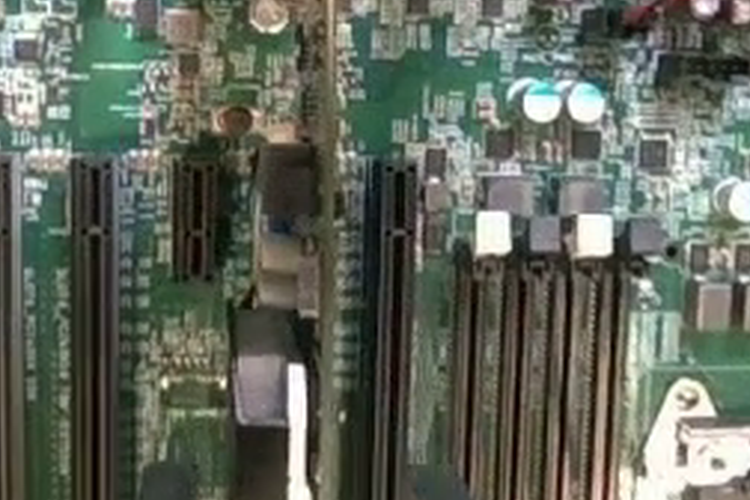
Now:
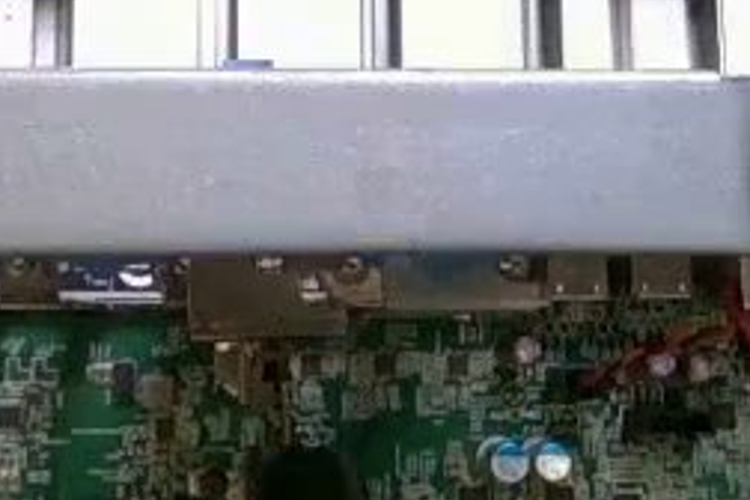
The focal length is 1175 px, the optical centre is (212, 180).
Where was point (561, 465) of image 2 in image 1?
[592, 107]
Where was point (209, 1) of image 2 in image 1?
out of view
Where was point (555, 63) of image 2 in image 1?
out of view
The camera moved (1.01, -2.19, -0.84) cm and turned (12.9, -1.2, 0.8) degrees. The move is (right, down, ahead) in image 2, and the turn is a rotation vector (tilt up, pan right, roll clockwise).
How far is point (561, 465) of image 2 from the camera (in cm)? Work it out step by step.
In image 1: (592, 107)
Lens distortion: small
Corrected for the turn = (592, 107) rotated by (-12.9, 1.2, -0.8) degrees = (625, 368)
Shift in y = 368 - 465 = -97 px
Pixels from centre = 368 - 180 = 188 px
Depth = (focal length · move down - pixels from centre · move ahead) / shift = (1175 · (-2.19) - 188 · (-0.84)) / (-97) = (-2573.25 - (-157.92)) / (-97) = -2415.33 / (-97) = 24.9 cm
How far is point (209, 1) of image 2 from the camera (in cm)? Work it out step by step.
In image 1: out of view, so can't triangulate
Depth by eye ≈ 28.2 cm
